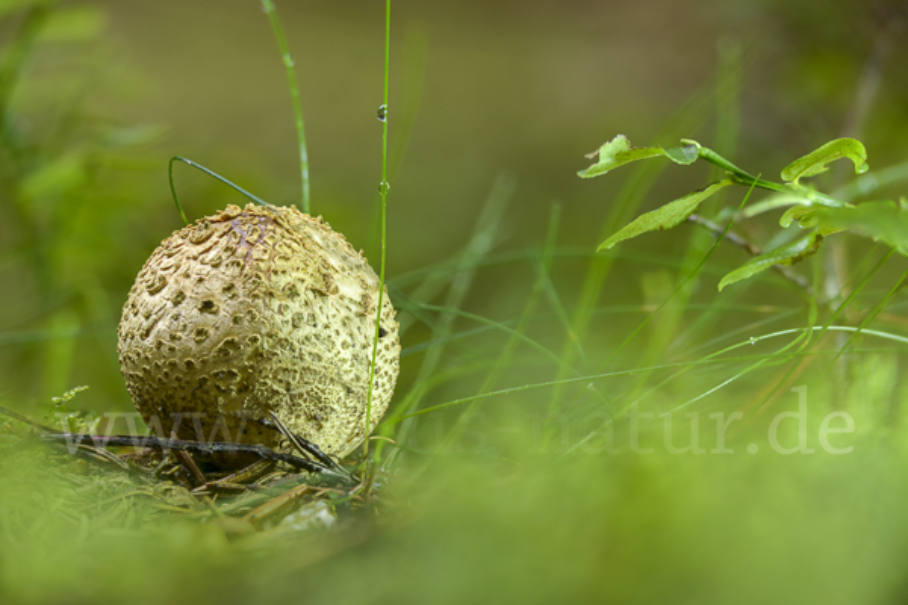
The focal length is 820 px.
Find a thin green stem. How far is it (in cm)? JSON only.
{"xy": [757, 180], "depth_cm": 12.7}
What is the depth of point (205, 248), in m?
0.172
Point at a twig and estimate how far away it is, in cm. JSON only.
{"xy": [194, 448], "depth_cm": 15.1}
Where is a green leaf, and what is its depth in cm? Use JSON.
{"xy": [665, 215], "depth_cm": 13.0}
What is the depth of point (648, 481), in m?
0.086
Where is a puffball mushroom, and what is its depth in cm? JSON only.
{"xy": [258, 331], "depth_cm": 16.3}
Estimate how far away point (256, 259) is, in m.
0.168
